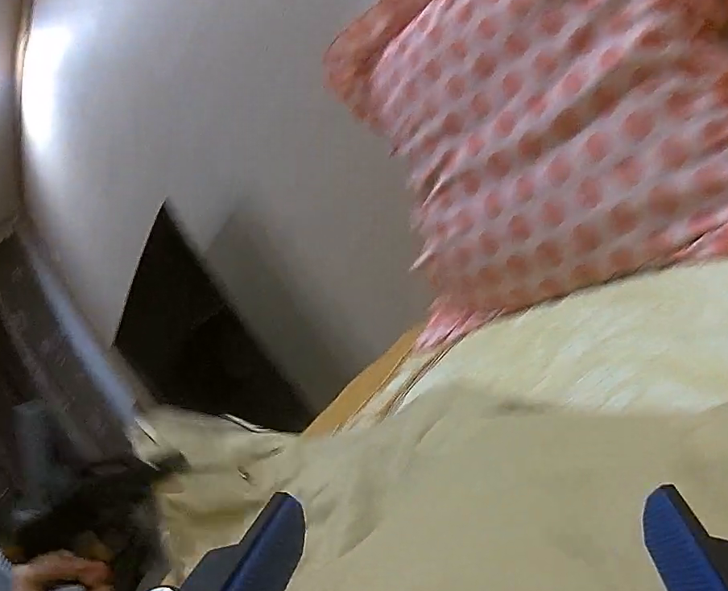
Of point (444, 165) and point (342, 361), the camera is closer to point (444, 165).
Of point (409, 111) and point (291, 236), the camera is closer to point (409, 111).
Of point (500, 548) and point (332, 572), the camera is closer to point (500, 548).
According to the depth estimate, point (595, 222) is 42.4 cm from the camera.
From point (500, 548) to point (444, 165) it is 45.2 cm.
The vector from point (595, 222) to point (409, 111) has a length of 28.3 cm.
